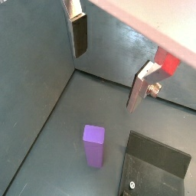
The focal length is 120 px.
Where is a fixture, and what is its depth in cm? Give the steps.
Pixel: (157, 168)
Opposite edges: (124, 162), (185, 174)
Size in pixels = sqrt((185 - 124)^2 + (174 - 162)^2) = 62 px
True size: about 12.2 cm
Distance from the camera = focal length * true size / size in pixels = 120 * 12.2 / 62 = 23.6 cm
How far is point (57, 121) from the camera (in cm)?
31.7
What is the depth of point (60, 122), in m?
0.316
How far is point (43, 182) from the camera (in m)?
0.248
